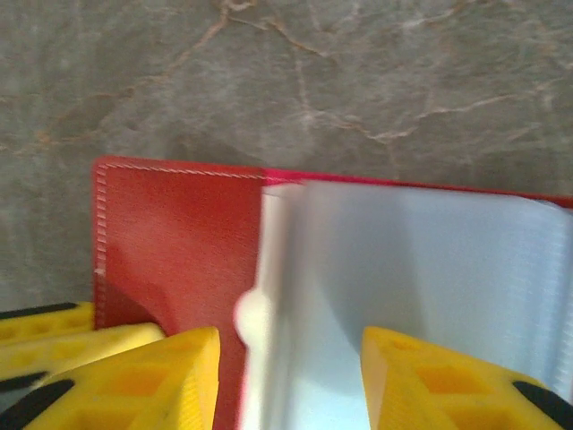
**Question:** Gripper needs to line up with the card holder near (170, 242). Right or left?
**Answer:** left

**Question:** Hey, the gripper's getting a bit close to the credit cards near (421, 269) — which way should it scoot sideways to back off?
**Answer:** left

